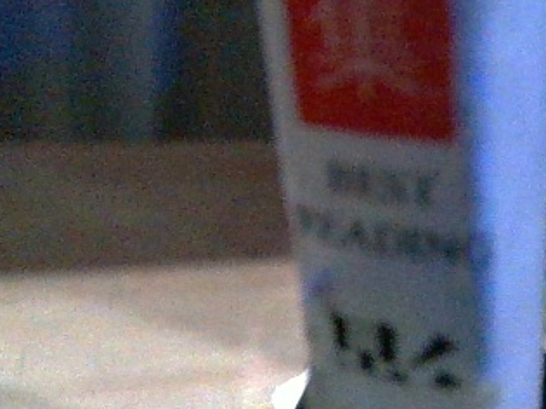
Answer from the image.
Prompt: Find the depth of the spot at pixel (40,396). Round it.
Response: About 27 centimetres from the camera.

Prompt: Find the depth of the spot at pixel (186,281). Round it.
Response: About 32 centimetres from the camera.

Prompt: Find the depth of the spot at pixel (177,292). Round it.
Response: About 31 centimetres from the camera.

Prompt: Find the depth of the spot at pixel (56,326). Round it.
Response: About 29 centimetres from the camera.

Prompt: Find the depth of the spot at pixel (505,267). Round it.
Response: About 5 centimetres from the camera.

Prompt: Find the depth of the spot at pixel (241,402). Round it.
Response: About 27 centimetres from the camera.

